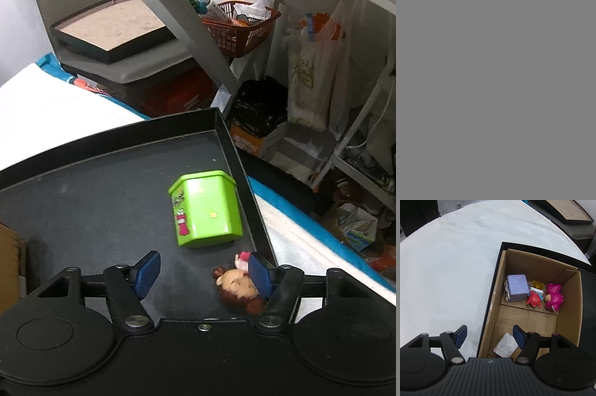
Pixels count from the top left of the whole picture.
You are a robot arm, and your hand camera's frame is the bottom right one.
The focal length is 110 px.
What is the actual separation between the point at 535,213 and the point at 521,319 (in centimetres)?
43.7

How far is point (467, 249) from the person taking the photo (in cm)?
30.4

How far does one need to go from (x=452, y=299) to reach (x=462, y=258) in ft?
0.40

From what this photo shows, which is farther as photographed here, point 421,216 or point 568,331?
point 421,216

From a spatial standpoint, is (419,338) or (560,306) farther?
(560,306)

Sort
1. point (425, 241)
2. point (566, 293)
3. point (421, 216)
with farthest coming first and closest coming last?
point (421, 216), point (425, 241), point (566, 293)

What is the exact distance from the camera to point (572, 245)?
30.1 centimetres

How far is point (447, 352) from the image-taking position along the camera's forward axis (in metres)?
0.06

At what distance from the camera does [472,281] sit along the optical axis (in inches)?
10.63

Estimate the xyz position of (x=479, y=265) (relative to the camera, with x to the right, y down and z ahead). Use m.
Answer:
(-0.048, -0.086, 0.284)

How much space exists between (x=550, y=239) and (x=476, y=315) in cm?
33.1

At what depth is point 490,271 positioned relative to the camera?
0.912 ft

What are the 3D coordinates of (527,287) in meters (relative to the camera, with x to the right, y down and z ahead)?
(0.055, -0.020, 0.204)

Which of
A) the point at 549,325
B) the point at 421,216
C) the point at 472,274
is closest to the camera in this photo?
the point at 549,325

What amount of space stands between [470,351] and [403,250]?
500mm

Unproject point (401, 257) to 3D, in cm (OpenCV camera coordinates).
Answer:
(-39.7, -17.3, 31.6)

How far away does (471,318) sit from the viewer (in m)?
0.24

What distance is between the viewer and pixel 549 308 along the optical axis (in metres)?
0.21

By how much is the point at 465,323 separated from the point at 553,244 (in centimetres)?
35.0

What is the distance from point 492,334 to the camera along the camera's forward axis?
214 mm

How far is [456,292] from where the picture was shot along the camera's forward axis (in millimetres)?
261

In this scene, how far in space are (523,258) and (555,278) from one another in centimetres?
8.7

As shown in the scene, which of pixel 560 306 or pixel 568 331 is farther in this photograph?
pixel 560 306
